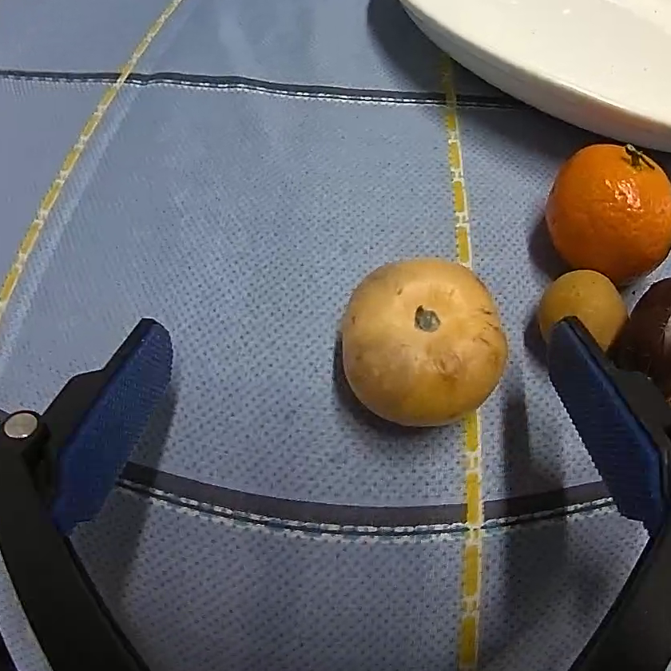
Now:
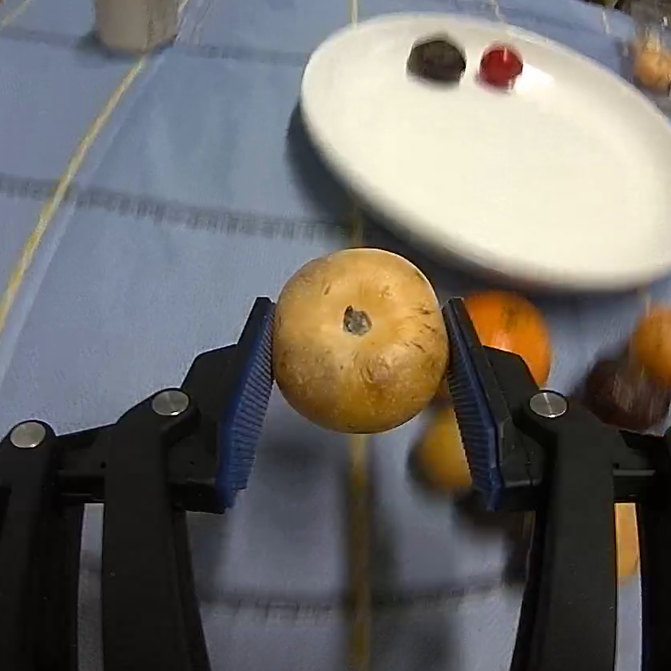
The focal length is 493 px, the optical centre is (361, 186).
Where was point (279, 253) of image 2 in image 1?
[366, 120]
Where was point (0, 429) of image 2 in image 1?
[40, 318]
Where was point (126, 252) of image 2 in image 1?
[196, 126]
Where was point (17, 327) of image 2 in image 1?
[69, 208]
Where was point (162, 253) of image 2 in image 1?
[237, 124]
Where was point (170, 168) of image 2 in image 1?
[243, 49]
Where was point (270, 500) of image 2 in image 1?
hidden
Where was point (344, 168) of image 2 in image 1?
[436, 22]
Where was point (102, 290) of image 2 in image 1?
[169, 163]
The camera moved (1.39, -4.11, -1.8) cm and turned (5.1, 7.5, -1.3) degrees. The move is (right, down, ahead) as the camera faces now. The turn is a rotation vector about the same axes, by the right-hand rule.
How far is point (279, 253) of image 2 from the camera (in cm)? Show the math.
Match in image 1: (366, 120)
Lens distortion: small
Corrected for the turn = (366, 120) rotated by (-5.1, -7.5, 1.3) degrees = (302, 163)
Shift in y = 163 − 253 = -90 px
Pixels from centre = 163 − 186 = -23 px
Depth = (focal length × move down − pixels from centre × move ahead) / shift = (493 × (-4.11) − (-23) × (-1.8)) / (-90) = (-2026.23 − 41.4) / (-90) = -2067.63 / (-90) = 23.0 cm
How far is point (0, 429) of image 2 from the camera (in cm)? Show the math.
Match in image 1: (40, 318)
Lens distortion: too large to triangulate
Estimated depth ≈ 13.5 cm
